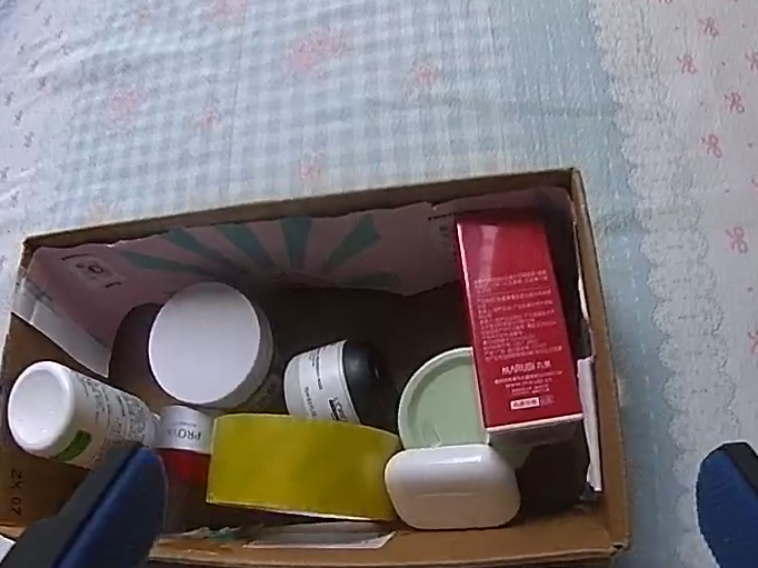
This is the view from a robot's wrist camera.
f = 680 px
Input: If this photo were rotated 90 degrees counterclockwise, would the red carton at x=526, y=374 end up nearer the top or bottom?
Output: top
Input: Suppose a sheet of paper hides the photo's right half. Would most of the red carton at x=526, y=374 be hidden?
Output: yes
